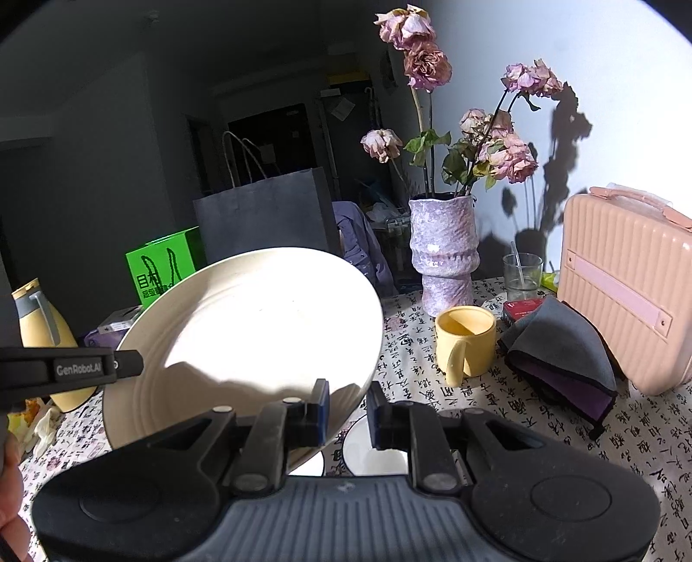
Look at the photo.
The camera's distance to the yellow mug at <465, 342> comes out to 45.1 centimeters.
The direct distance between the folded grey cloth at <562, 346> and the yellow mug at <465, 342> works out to 15.4 centimeters.
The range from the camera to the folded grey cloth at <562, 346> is 39.4 centimeters.
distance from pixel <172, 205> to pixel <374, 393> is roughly 315.7 centimeters
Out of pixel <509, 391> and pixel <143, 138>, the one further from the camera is pixel <143, 138>.
